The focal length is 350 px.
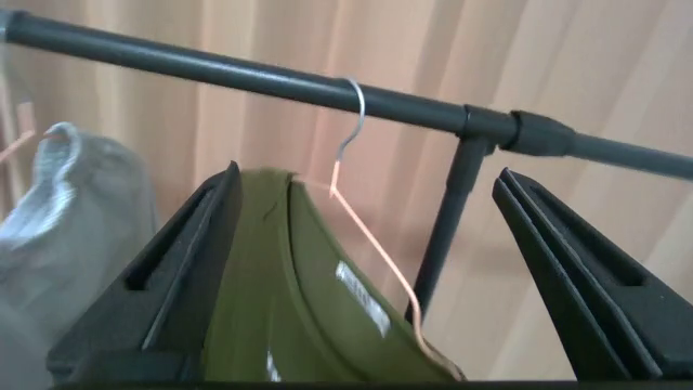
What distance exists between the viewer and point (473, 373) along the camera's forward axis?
828 mm

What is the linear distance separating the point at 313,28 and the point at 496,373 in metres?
0.826

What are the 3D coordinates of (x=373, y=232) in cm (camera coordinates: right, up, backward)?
(4.8, -6.4, -61.1)

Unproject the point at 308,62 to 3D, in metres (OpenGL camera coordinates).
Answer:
(-0.049, 0.173, -0.455)

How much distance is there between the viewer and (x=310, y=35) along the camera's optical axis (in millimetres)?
439

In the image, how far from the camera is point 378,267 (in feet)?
2.118

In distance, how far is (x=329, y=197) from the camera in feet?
1.870

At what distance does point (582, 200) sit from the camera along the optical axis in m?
0.624

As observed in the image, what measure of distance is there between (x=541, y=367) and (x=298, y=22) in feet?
2.822

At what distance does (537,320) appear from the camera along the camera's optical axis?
2.402ft

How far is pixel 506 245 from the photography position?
0.659 m

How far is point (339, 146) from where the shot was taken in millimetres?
508

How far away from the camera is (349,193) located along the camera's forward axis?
56.3 cm

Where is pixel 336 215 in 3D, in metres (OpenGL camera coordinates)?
(-0.015, -0.032, -0.583)
